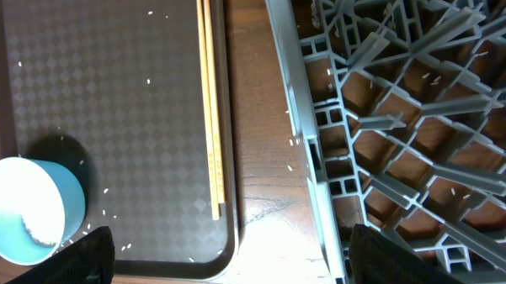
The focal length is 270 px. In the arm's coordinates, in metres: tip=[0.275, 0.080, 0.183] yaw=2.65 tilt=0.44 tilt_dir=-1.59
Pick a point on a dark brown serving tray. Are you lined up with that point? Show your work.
Dark brown serving tray: pixel (95, 58)
Spot straight below the gripper: (273, 175)
Gap right in the image: about -0.206 m
Gap up in the image: about 0.130 m
Image right, in the arm's axes = (cos(yaw), sin(yaw)) = (cos(2.65), sin(2.65)) = (-0.882, 0.472)
Image up, in the arm's axes = (-sin(yaw), cos(yaw)) = (-0.472, -0.882)
Move = gap right * image right + gap up * image up = -0.206 * (-0.882, 0.472) + 0.130 * (-0.472, -0.882) = (0.120, -0.212) m
New position = tip + move = (0.275, 0.080) + (0.120, -0.212) = (0.395, -0.132) m
Length of the move = sqrt(0.120^2 + (-0.212)^2) = 0.244 m
Lined up (within 0.02 m)? 0.244 >= 0.02, so no
